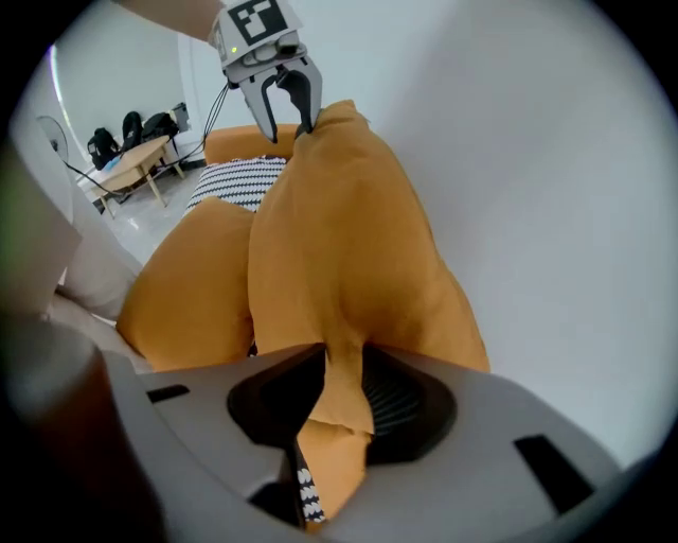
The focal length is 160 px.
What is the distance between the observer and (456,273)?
184 millimetres

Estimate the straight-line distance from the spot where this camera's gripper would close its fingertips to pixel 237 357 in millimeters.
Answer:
341

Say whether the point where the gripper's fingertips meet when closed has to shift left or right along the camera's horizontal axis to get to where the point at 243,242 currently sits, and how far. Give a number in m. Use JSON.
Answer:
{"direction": "left", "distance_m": 0.239}

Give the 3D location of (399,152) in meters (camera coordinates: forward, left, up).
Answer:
(0.248, -0.103, 0.212)

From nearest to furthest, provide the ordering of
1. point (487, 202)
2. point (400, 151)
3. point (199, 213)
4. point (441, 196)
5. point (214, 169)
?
point (487, 202) → point (441, 196) → point (400, 151) → point (199, 213) → point (214, 169)

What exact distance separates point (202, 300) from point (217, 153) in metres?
0.889

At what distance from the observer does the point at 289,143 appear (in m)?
0.711

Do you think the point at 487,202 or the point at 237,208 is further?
the point at 237,208

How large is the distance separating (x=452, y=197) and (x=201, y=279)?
0.475 metres

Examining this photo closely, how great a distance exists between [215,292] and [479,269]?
454 millimetres

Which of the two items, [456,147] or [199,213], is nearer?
[456,147]

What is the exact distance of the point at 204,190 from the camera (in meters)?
0.562

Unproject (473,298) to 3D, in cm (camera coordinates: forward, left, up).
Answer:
(16.2, -15.7, -3.7)

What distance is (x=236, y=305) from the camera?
1.006ft

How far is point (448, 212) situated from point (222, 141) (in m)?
1.069

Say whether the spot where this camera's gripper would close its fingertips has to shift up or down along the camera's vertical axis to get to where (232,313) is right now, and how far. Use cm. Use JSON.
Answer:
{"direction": "down", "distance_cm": 4.5}

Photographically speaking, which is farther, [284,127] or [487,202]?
[284,127]

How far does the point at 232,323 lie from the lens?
0.294m

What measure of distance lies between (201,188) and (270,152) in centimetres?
40.5

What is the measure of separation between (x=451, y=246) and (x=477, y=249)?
1.44 inches

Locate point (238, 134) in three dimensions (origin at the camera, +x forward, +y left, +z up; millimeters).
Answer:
(603, 548, 701)

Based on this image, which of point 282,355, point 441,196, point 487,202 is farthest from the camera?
point 441,196

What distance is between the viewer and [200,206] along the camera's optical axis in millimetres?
364

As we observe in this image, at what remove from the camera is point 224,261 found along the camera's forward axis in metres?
0.315

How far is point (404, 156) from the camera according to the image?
0.241 m

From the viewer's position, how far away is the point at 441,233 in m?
0.200

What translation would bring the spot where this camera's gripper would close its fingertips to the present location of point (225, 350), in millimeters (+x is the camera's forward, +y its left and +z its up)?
(167, 246, -124)
